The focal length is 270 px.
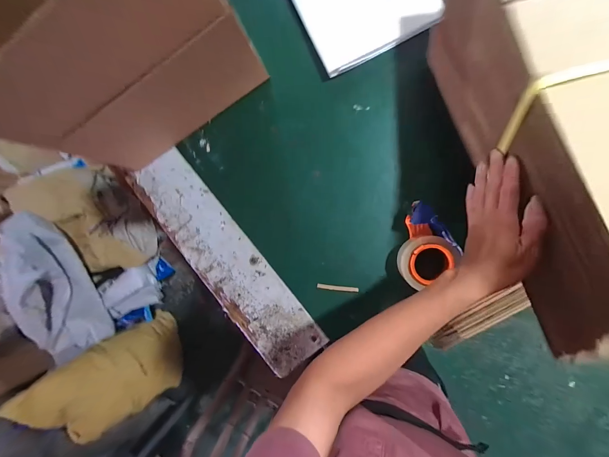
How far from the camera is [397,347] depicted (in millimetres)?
358

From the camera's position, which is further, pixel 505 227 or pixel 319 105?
pixel 319 105

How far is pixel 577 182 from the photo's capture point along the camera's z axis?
0.26m

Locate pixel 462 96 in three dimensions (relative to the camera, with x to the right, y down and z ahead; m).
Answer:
(0.248, -0.208, 0.423)

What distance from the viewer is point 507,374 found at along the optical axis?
1.28 meters

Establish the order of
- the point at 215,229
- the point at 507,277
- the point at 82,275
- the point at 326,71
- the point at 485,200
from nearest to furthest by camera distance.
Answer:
1. the point at 507,277
2. the point at 485,200
3. the point at 326,71
4. the point at 215,229
5. the point at 82,275

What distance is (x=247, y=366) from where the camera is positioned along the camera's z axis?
1269 millimetres

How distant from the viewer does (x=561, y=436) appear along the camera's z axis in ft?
4.21

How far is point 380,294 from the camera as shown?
53.6 cm

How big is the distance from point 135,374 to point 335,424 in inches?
55.07

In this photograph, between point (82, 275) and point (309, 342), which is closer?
point (309, 342)

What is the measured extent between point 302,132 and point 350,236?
23.7cm

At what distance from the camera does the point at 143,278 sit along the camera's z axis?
1.19 m

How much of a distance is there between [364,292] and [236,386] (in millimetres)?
1015

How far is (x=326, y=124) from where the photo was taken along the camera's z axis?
1.810ft

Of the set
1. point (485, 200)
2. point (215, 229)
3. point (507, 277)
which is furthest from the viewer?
point (215, 229)

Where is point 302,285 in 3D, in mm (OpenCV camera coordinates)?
(-4, 120, 567)

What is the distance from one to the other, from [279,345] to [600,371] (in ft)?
5.25

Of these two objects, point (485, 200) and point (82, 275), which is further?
point (82, 275)

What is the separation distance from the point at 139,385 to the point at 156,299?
443 millimetres

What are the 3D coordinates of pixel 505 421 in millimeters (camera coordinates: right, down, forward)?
(985, 947, 1320)

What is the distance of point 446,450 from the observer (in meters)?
0.31

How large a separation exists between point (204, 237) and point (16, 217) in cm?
91.1
